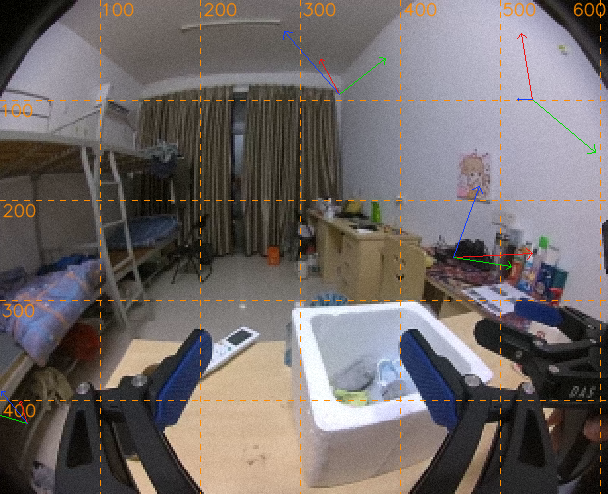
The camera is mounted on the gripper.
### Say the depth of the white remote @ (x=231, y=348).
About 0.4 metres

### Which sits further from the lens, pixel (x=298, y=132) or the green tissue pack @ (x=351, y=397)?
Pixel (x=298, y=132)

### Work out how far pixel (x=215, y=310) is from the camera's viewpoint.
About 2.0 metres

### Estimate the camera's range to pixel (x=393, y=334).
About 0.3 metres

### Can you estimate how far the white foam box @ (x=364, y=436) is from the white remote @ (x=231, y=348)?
About 0.3 metres

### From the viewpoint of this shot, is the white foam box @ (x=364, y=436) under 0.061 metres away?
No

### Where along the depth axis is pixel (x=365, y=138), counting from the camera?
About 2.6 metres

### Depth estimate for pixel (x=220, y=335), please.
About 1.6 metres

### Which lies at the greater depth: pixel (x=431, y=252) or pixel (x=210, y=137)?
Pixel (x=210, y=137)

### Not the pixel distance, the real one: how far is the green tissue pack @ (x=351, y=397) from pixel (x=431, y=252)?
About 1.2 metres

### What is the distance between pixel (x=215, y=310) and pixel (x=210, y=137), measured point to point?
About 2.6 metres

